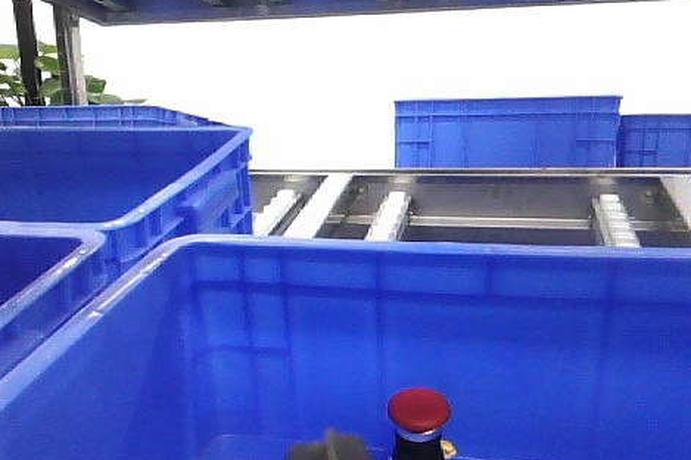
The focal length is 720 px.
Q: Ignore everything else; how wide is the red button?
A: approx. 1.4 inches
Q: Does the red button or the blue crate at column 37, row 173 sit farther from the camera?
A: the blue crate
